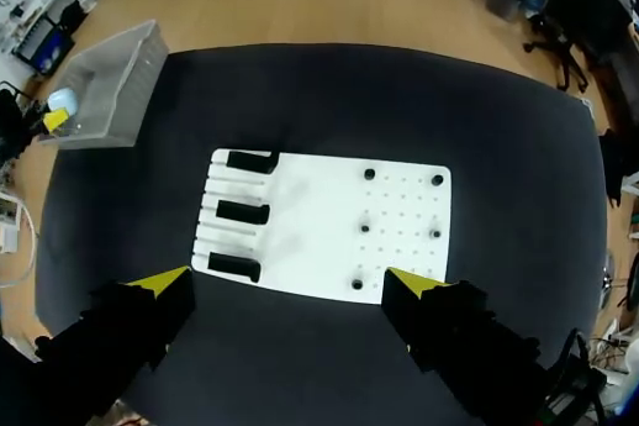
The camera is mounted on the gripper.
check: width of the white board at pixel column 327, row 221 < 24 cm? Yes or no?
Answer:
yes
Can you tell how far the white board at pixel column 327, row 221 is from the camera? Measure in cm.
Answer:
28.4 cm
